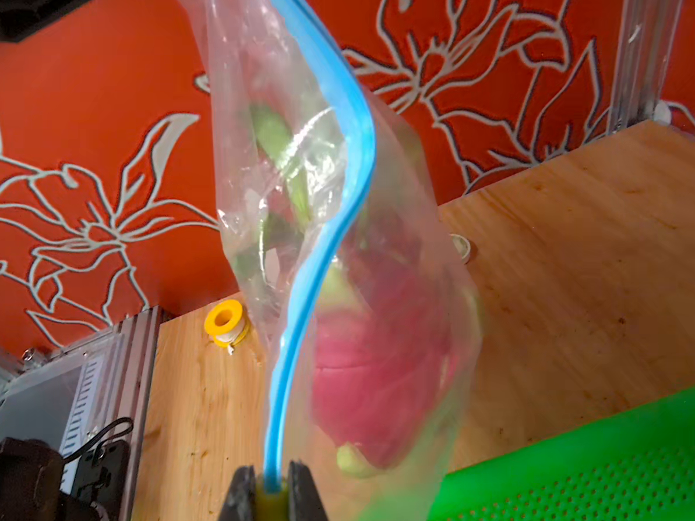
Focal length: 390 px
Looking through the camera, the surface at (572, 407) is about 365 millimeters away.
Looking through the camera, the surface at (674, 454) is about 273 millimeters away.
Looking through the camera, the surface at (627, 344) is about 390 millimeters away.
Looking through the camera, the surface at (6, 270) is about 494 millimeters away.
